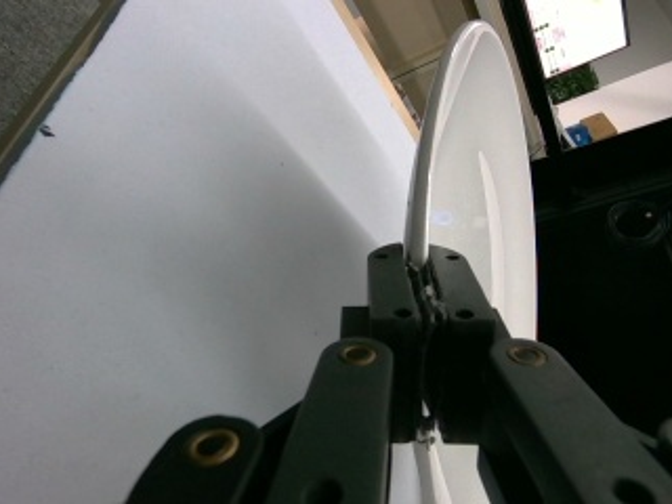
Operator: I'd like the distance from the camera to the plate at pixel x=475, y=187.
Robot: The picture puts the plate at pixel x=475, y=187 at a depth of 234 mm.
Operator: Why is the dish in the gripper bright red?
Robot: The dish in the gripper is actually white, not red.
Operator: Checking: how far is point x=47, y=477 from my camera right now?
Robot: The z-distance from the camera to point x=47, y=477 is 103 mm.
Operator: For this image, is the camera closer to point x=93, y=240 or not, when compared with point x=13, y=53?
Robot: yes
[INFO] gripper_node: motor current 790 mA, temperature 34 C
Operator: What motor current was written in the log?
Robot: 790 mA
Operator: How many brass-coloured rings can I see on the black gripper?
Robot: There are three brass-coloured rings on the gripper.
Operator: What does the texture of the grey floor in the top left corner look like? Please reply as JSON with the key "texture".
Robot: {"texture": "speckled"}
